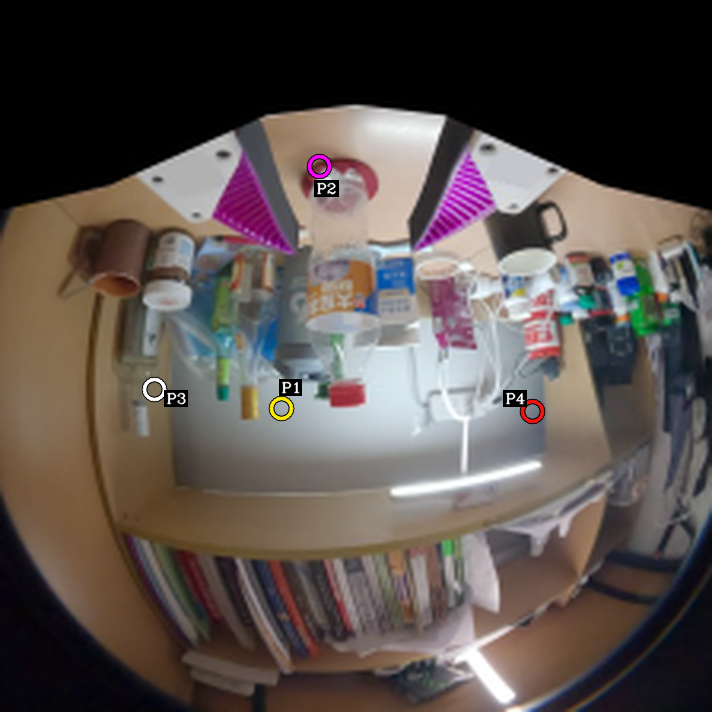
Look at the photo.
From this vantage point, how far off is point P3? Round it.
around 50 cm
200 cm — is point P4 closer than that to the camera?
yes
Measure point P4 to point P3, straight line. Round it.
around 100 cm
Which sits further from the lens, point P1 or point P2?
point P1
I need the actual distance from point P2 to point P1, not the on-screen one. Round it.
around 55 cm
